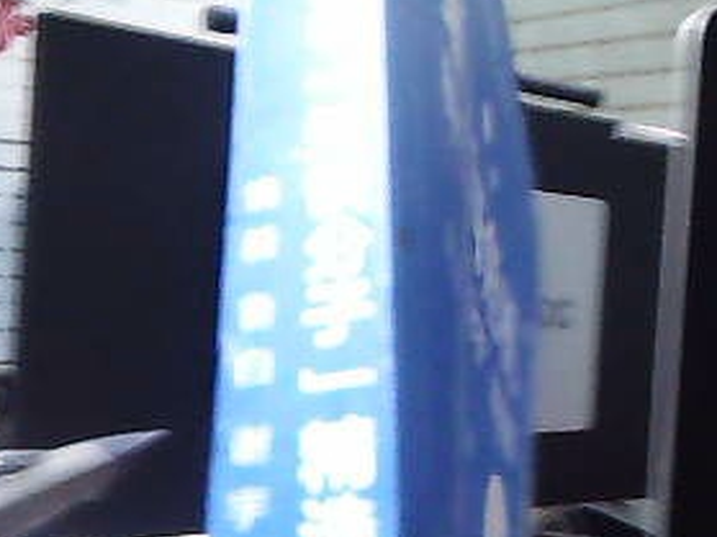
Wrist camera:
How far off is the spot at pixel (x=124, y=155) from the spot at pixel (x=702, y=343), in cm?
About 55.9 cm.
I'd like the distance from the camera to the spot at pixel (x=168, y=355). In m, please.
About 0.946 m.
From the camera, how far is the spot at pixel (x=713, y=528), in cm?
About 50.1 cm.
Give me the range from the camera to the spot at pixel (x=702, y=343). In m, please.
About 0.497 m.
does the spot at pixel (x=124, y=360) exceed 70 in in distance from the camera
No.
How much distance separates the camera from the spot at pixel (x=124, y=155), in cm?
About 93.2 cm.
